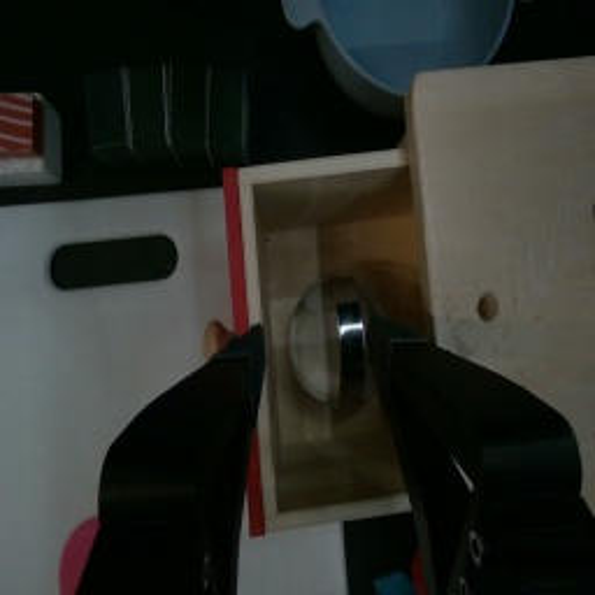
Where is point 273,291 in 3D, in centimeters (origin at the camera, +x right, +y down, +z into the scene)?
(-1.4, -0.3, 22.9)

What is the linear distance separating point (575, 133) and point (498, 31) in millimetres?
87

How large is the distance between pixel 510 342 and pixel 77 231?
24.5 cm

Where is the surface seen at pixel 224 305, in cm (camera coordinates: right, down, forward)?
(-4.6, 0.3, 23.4)

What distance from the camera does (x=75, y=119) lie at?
23.5 cm

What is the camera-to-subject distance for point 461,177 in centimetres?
14.2

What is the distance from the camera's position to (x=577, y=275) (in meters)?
0.142

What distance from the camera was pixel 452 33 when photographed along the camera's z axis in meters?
0.244

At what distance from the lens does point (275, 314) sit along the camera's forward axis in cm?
22.9

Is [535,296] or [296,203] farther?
[296,203]

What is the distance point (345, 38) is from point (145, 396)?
0.724 feet

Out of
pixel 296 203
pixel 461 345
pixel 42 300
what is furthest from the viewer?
pixel 42 300

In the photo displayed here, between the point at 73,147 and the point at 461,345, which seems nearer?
the point at 461,345

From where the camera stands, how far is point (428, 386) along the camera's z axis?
9.1 cm

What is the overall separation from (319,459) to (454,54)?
0.696ft

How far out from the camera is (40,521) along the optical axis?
0.220 meters

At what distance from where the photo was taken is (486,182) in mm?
142

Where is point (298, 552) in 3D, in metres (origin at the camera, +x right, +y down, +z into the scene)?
(0.002, 0.119, 0.227)

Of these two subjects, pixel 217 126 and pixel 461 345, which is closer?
pixel 461 345

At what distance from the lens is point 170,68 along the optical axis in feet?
0.667

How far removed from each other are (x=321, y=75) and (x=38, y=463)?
0.260 meters

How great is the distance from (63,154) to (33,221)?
3.8 cm

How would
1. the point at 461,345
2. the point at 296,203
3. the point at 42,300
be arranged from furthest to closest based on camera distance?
the point at 42,300 → the point at 296,203 → the point at 461,345
